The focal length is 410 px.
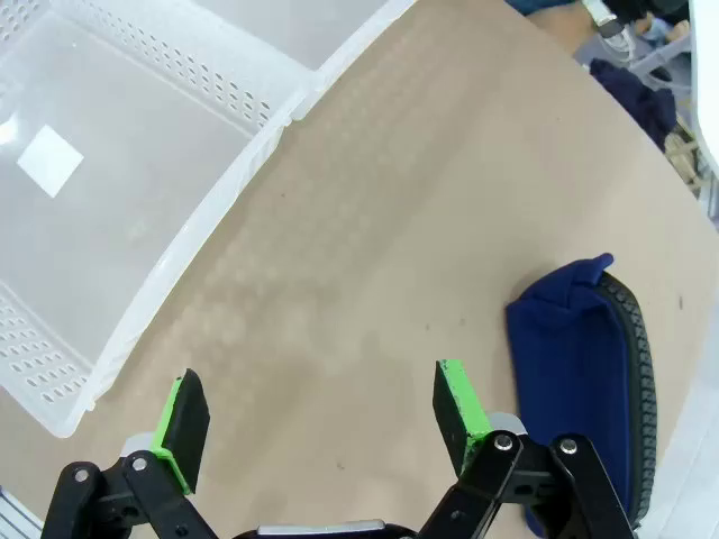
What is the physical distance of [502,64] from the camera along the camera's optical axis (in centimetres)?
29.8

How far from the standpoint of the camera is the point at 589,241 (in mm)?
269

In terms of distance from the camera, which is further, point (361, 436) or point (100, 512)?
point (361, 436)

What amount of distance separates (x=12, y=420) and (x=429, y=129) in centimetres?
41.4

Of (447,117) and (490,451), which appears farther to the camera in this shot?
(447,117)

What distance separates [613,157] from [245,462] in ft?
1.199

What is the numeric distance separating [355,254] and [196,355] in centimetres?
13.0

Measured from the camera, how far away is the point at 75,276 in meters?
0.247

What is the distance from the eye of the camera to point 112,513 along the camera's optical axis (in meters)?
0.083

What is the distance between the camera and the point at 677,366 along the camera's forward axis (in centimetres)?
26.4

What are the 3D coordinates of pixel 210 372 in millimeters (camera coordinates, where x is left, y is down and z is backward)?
(97, 62, -264)

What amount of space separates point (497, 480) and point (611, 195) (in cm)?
28.2

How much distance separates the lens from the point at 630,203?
0.275 meters

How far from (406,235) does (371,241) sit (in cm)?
2.4

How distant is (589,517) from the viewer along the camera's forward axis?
6.9 cm

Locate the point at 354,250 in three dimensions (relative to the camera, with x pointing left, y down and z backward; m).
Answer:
(-0.001, -0.021, -0.276)

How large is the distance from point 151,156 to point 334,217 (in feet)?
0.472

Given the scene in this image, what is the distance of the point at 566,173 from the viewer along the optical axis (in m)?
0.277

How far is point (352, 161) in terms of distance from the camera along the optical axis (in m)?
0.285

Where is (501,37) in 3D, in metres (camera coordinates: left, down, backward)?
(-0.132, -0.217, -0.302)

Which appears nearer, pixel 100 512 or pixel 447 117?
pixel 100 512
